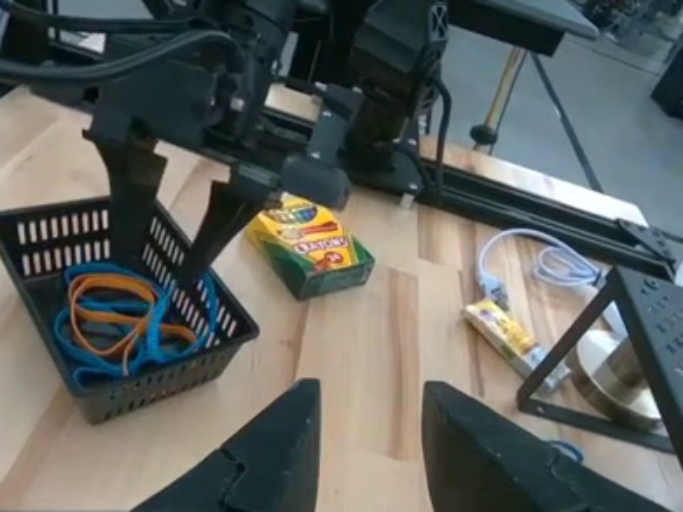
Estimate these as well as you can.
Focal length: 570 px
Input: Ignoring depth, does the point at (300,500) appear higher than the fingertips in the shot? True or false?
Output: false
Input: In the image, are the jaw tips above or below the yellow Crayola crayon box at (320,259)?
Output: below
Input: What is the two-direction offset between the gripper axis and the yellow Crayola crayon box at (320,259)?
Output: left by 1.8 cm, down by 7.2 cm
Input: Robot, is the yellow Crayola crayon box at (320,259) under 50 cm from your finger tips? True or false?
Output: true
